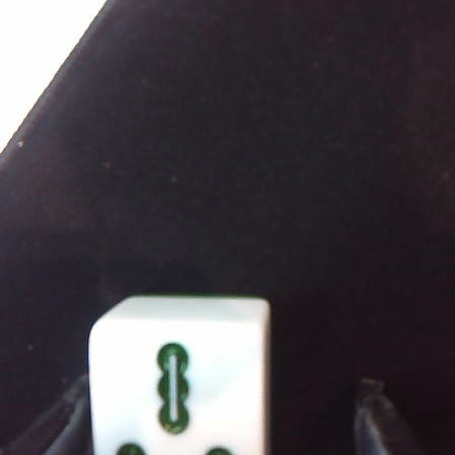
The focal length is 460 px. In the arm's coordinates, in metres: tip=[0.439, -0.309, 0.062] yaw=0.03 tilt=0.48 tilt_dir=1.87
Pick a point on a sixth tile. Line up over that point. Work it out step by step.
Sixth tile: pixel (179, 380)
Spot straight below the gripper: (223, 402)
Error right in the picture ≈ -0.006 m
Error up in the picture ≈ 0.007 m
Picture right, in the arm's axes = (cos(yaw), sin(yaw)) = (cos(0.03), sin(0.03)) = (1.000, 0.030)
Picture up, in the arm's axes = (-sin(yaw), cos(yaw)) = (-0.030, 1.000)
Move = error right · picture right + error up · picture up = -0.006 · (1.000, 0.030) + 0.007 · (-0.030, 1.000) = (-0.006, 0.007) m
Goal = tip + move = (0.439, -0.309) + (-0.006, 0.007) = (0.433, -0.302) m
Distance to move = √((-0.006)² + 0.007²) = 0.009 m
Lined up before the move (within 0.02 m)? 0.009 < 0.02, so yes
